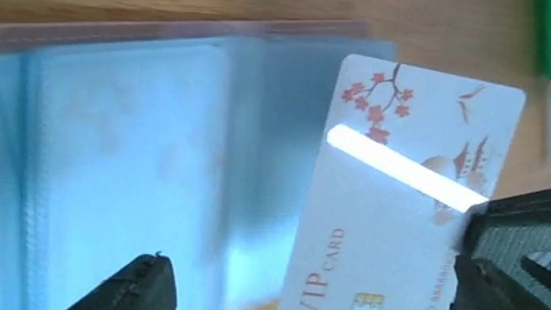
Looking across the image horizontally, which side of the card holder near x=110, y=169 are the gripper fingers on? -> right
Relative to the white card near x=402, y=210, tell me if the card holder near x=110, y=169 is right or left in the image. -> left
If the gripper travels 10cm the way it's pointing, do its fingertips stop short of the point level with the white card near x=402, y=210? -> No.
